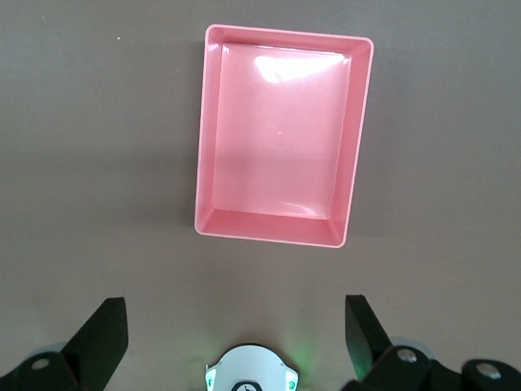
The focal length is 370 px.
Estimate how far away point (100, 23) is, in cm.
62.6
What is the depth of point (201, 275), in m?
0.717
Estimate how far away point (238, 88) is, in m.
0.641
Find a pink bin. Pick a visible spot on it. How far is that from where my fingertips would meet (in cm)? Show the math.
Where the fingertips would meet: at (236, 302), depth: about 16.4 cm
Pink bin: at (283, 103), depth: about 64.2 cm
Forward = object depth - fingertip depth = 64.2 - 16.4 = 47.8 cm
Right of the fingertips: about 4.9 cm
Down from the fingertips: about -16.9 cm
Distance = sqrt(forward^2 + right^2 + down^2) = sqrt(47.8^2 + 4.9^2 + (-16.9)^2) = 50.9 cm
